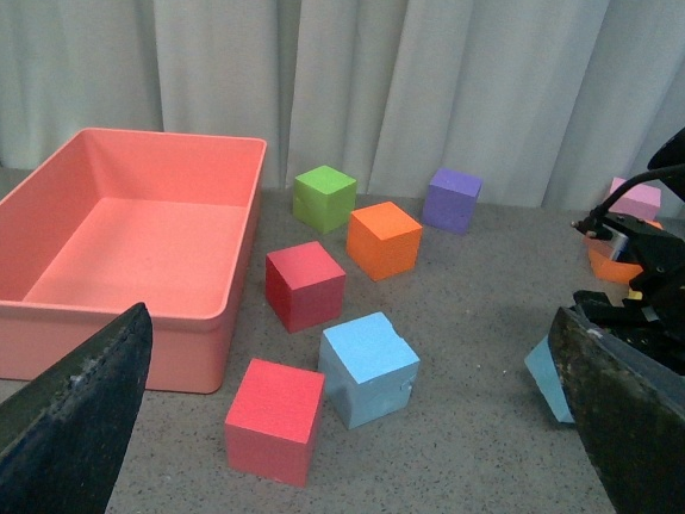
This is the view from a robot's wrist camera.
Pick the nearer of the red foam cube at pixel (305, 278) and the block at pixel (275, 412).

The block

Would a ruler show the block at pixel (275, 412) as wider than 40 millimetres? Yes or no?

Yes

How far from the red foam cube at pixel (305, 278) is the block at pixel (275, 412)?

About 148 millimetres

